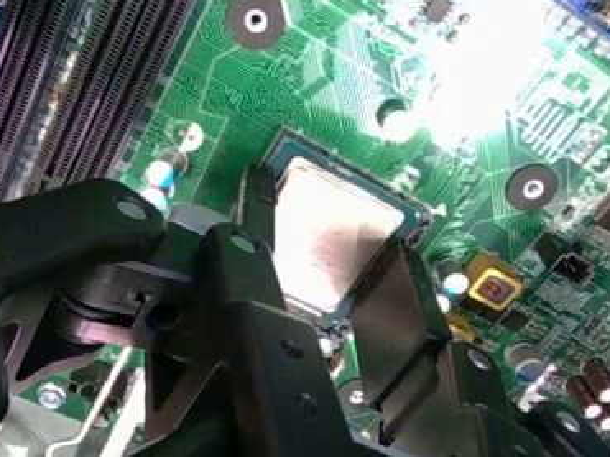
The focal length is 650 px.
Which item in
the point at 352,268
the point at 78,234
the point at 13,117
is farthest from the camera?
the point at 352,268

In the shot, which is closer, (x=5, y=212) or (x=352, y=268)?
(x=5, y=212)

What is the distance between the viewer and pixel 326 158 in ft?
0.496

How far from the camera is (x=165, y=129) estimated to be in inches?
5.88

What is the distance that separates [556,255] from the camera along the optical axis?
0.160 metres

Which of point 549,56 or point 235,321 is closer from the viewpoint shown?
point 235,321

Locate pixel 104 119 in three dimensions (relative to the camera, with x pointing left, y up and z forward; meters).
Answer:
(0.044, 0.024, 0.143)

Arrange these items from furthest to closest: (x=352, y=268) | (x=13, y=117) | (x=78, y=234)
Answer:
(x=352, y=268), (x=13, y=117), (x=78, y=234)

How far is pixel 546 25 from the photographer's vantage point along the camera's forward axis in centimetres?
14.2

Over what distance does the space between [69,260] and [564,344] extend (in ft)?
0.468

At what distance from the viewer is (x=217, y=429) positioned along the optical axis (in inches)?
3.04

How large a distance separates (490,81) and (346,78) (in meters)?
0.032

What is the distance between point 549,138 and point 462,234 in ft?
0.098

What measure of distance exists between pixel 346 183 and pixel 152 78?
0.049 m

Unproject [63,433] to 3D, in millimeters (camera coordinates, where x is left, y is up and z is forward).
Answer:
(78, -66, 200)

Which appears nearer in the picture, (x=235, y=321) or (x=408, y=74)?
(x=235, y=321)

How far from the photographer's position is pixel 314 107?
0.148 meters

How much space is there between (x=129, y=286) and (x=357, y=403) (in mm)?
103

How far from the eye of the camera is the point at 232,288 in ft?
0.323

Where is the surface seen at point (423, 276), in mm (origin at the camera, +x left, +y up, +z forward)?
(-26, -11, 147)

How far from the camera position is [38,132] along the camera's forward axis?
0.475 feet

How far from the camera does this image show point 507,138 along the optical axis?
154 millimetres
